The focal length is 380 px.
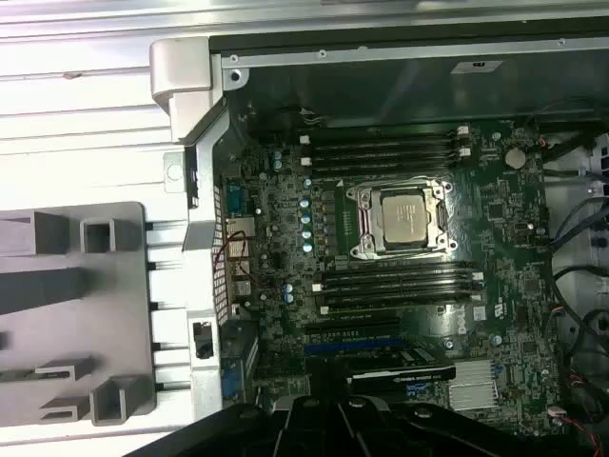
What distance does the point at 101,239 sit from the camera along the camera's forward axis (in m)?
0.347

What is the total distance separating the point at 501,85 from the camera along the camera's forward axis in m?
0.280

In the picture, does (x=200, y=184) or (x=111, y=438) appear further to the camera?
(x=111, y=438)

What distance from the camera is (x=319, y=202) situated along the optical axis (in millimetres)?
358

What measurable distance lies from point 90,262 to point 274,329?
19.1 cm

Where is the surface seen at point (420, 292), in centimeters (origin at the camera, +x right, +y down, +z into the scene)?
(11.0, 5.5, 35.5)

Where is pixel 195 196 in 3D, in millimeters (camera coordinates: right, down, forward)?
(-63, -22, 222)

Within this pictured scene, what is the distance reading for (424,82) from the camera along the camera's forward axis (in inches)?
10.37

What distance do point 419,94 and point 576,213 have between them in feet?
0.690

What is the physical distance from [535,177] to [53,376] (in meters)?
0.489

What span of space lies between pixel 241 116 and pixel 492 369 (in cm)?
31.9

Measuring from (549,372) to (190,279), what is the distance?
35.1 centimetres

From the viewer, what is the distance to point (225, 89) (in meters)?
0.212

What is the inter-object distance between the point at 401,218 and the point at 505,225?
0.105 m

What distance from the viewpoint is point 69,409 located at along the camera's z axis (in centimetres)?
33.6

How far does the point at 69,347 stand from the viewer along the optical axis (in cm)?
36.1

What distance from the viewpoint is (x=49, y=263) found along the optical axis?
1.189 feet

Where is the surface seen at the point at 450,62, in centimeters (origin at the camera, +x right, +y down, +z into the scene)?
(9.4, -10.9, 23.7)

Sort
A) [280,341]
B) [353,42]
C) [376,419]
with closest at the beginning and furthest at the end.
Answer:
1. [376,419]
2. [353,42]
3. [280,341]

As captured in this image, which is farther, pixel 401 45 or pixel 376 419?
pixel 401 45

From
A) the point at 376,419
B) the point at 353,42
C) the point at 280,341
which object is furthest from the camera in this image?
the point at 280,341

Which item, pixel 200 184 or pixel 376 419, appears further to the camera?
pixel 200 184

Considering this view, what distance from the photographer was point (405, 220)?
1.154 feet
